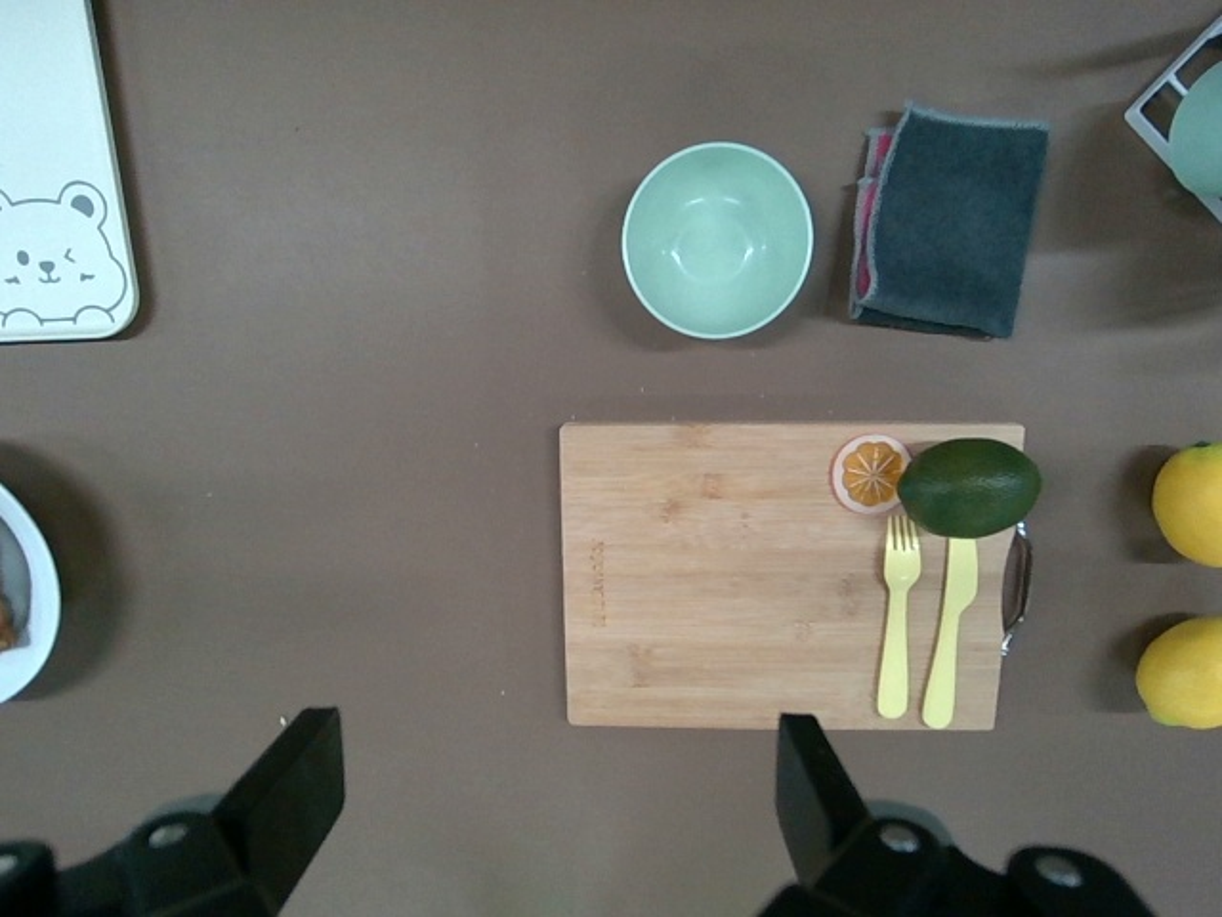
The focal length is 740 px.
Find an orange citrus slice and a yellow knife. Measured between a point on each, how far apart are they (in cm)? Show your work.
Orange citrus slice: pixel (867, 467), depth ≈ 52.3 cm
Yellow knife: pixel (961, 549), depth ≈ 53.2 cm
Offset in the image plane ≈ 9.3 cm
Depth offset = 53.2 - 52.3 = 0.9 cm
Total distance = sqrt(offset in the image plane^2 + depth offset^2) = sqrt(9.3^2 + 0.9^2) = 9.3 cm
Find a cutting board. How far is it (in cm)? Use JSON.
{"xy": [728, 593], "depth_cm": 55.2}
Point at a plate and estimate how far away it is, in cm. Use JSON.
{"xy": [27, 568], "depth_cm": 56.6}
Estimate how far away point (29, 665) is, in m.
0.573
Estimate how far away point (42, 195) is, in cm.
53.6
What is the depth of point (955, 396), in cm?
52.8
